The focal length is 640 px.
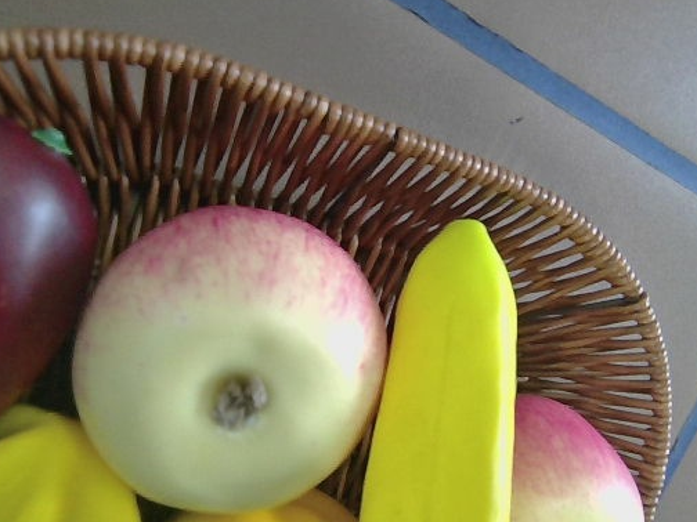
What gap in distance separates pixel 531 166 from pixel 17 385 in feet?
0.60

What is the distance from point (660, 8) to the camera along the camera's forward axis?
0.24 m

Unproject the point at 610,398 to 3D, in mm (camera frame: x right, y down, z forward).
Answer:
(99, 52, 239)

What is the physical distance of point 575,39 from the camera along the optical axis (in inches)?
9.14

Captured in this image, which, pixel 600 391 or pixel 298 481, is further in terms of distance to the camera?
pixel 600 391

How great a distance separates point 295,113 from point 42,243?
0.225 ft

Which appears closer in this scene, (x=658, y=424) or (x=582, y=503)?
(x=582, y=503)

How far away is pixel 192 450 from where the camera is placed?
0.483ft

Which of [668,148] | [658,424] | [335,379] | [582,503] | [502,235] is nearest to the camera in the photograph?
[335,379]

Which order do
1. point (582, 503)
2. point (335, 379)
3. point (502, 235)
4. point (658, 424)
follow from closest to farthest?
point (335, 379) → point (582, 503) → point (502, 235) → point (658, 424)

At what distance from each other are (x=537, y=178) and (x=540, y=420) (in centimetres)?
9.2

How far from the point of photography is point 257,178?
0.651ft

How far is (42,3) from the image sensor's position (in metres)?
0.18

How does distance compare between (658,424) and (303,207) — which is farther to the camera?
(658,424)

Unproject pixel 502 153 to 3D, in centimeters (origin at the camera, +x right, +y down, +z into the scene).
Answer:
(5.7, -4.0, 23.5)

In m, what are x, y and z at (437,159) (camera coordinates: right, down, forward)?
(0.025, -0.029, 0.180)

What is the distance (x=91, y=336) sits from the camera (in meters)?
0.15

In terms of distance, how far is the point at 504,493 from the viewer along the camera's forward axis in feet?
0.46

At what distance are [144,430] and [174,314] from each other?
0.03 metres

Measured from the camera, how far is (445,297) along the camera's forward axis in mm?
163

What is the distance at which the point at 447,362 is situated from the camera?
0.503 ft

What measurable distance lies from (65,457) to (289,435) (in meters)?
0.05

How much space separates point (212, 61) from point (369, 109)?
0.238 feet
